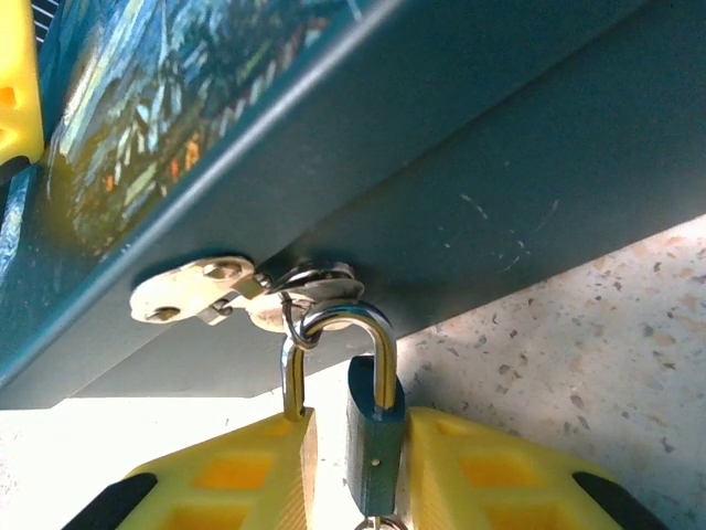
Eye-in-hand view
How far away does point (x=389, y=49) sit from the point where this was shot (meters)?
I'd say 0.035 meters.
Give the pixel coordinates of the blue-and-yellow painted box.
(x=365, y=122)
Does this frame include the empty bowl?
no
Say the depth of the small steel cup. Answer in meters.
I can't spot any small steel cup.
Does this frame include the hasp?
yes
